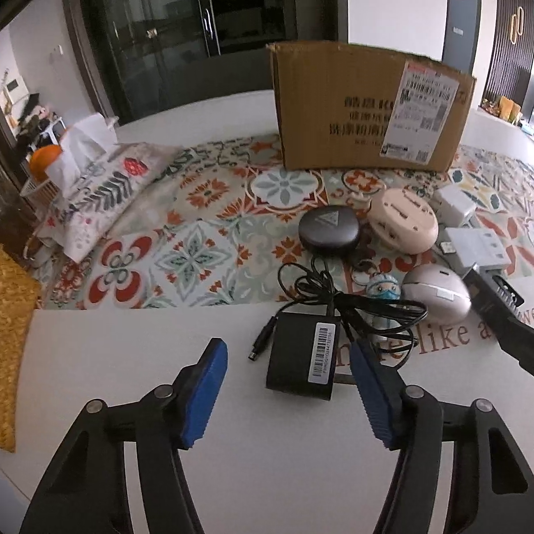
Would the black power adapter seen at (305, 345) be too wide to fit between fingers spread 2 cm apart?
yes
The spot occupied by the black power adapter seen at (305, 345) is where the patterned tile-print cloth seen at (209, 234) needs to end up; what move in the camera's left/right, up/down and forward/back directions gets it there? Give it in cm. Use signs: + is left and up and forward.
-9.2, -8.7, -9.7
Compared with the brown cardboard box seen at (334, 91), which side is the patterned tile-print cloth seen at (209, 234) on in the image, left or right?
left
